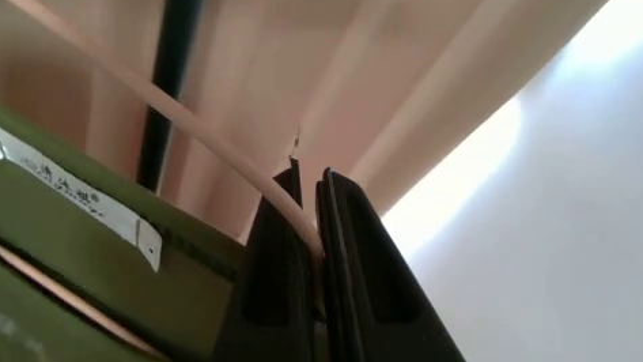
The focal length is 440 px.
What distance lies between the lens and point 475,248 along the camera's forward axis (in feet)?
2.827

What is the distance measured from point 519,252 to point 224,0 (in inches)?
24.78

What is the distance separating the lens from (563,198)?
0.736m

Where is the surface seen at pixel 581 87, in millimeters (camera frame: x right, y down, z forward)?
(384, -137, 699)

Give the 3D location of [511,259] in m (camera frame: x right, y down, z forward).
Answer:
(0.335, 0.140, 0.807)

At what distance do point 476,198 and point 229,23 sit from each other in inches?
21.31

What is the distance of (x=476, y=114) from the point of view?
0.844 m

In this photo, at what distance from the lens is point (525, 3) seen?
0.668m

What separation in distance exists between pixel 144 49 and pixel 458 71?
1.614 feet

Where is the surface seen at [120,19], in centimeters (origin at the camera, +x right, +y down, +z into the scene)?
(-25.3, -20.3, 54.5)

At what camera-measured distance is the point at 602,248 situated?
2.290 ft

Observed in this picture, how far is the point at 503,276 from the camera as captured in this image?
0.819 m

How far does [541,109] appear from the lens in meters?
0.744

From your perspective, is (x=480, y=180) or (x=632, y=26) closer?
(x=632, y=26)

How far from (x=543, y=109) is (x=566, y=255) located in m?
0.235

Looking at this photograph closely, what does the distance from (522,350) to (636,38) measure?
0.518 meters

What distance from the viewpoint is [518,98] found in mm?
767

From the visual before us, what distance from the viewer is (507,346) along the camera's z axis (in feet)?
2.682

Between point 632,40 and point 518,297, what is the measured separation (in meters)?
0.429
